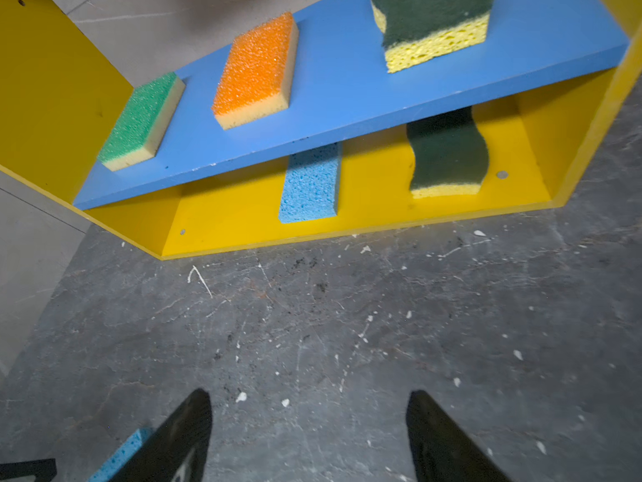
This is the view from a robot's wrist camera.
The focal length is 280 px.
Give the along-axis distance from the fingertip plane to the green sponge at column 130, row 146. Use centimeters. Answer: Still 24.4 cm.
Which way is the blue board at column 556, row 37 from the gripper, left or right? Answer: Right, no doubt.
How far ahead of your fingertips is the light blue sponge at column 308, row 200, counting only the way the gripper faces in centimeters? Answer: Around 26.8 cm to go.
From the wrist cam's point of view, where is the green sponge at column 130, row 146 relative to the gripper's aim, horizontally and vertically in centimeters? Answer: The offset is 18.2 cm to the left and 3.9 cm up.
How far should I advance the hand so its fingertips are level with the blue board at column 556, row 37 in centimeters? Answer: 13.4 cm forward.
Could you work out how far sideways the hand must move to line up with the light blue sponge at column 308, row 200 in centimeters? Answer: Looks like 0.3 cm to the right.
up or down in the cam view to aim at the blue board at column 556, row 37 Answer: It's up.
